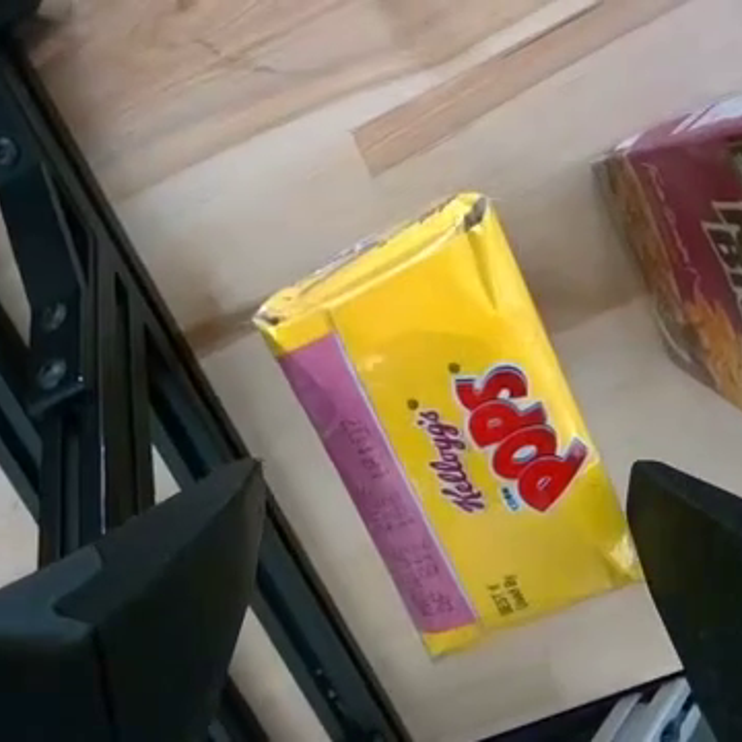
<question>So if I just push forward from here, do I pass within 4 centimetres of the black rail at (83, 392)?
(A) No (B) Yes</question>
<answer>(A)</answer>
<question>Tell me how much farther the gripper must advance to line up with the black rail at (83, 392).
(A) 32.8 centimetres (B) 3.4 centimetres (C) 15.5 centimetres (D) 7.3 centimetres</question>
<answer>(D)</answer>
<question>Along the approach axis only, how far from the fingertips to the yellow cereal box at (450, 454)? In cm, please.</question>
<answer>0.7 centimetres</answer>
